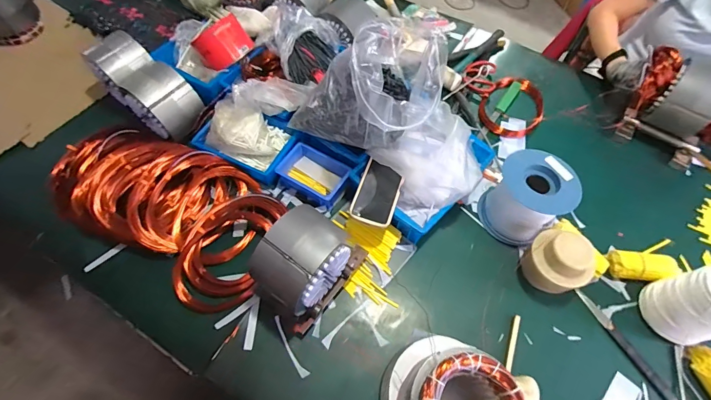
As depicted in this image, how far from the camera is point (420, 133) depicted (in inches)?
32.04

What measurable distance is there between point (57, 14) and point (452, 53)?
3.944 feet

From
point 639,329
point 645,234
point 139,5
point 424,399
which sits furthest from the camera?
point 139,5

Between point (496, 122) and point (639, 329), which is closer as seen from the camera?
point (639, 329)

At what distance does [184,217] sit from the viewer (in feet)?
2.51

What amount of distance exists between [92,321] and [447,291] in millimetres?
1435

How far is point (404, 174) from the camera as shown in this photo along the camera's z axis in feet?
2.45

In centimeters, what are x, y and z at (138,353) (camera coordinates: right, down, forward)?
(-89.4, 63.5, 151.4)

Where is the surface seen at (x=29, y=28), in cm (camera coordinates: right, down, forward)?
(-98.2, -51.5, 110.4)

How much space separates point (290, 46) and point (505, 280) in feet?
2.36

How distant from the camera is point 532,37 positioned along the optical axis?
228.2cm

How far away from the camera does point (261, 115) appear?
825 mm

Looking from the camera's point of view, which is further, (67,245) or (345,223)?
(67,245)

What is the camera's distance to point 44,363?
54.27 inches

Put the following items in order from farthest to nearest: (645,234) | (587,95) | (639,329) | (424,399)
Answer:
1. (587,95)
2. (645,234)
3. (639,329)
4. (424,399)

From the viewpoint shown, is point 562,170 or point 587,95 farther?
point 587,95

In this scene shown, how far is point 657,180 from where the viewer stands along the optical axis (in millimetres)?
913

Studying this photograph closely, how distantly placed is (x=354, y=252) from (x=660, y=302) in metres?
0.58

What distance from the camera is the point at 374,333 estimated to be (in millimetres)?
701

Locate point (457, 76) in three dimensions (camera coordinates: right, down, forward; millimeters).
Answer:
(278, -337, 1003)

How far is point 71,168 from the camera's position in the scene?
0.83m

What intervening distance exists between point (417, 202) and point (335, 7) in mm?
605

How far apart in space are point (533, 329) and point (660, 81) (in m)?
0.65
